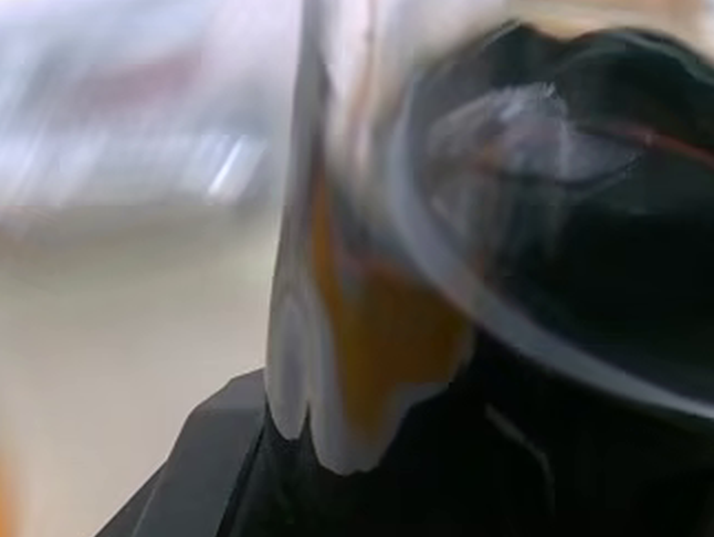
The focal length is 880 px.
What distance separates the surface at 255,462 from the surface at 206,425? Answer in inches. 0.3 in
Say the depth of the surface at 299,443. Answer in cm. 6.3 cm
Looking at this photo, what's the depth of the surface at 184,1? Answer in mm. 374 mm
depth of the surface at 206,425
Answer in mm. 76 mm
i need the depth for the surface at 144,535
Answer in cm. 6.6 cm
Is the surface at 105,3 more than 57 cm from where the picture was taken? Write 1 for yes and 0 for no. 0
